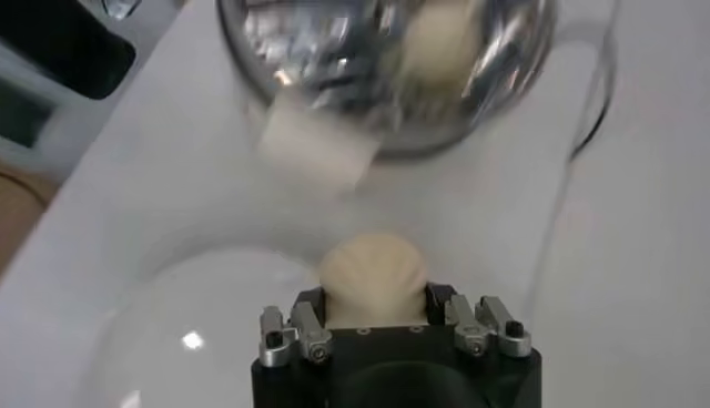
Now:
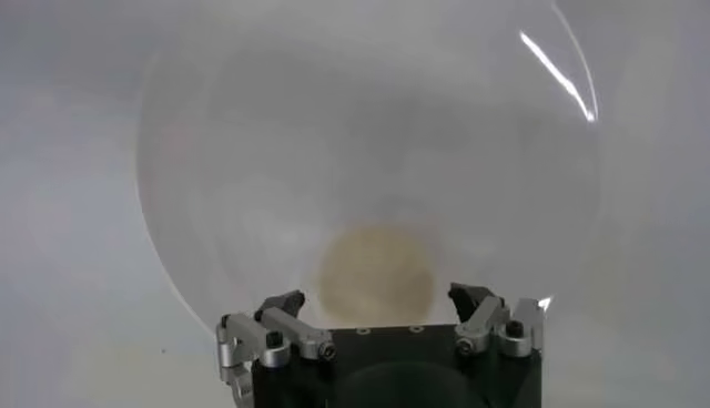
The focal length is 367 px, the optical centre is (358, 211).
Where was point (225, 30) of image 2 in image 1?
[158, 290]
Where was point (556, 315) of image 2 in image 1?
out of view
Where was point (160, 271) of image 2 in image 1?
out of view
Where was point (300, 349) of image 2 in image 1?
on the gripper
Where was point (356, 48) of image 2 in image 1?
[237, 311]
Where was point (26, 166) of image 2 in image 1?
out of view
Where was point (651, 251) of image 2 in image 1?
out of view
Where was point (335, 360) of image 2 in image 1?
on the gripper
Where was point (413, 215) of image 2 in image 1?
out of view
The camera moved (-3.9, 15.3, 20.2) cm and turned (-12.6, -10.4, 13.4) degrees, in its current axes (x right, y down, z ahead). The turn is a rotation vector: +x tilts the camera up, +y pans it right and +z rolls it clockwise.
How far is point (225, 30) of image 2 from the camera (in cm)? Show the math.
In image 1: (158, 290)
Lens distortion: small
With the camera's turn undone = (158, 290) rotated by (12.6, 10.4, -13.4) degrees = (254, 238)
Parallax in y = 238 - 30 = 208 px
Pixels from centre = 238 - 211 = 27 px
Depth = (focal length × move down - pixels from centre × move ahead) / parallax = (367 × 15.3 - 27 × 20.2) / 208 = (5615.1 - 545.4) / 208 = 5069.7 / 208 = 24.4 cm
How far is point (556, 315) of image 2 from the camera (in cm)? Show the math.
In image 1: out of view, so can't triangulate
Estimated depth ≈ 28.2 cm
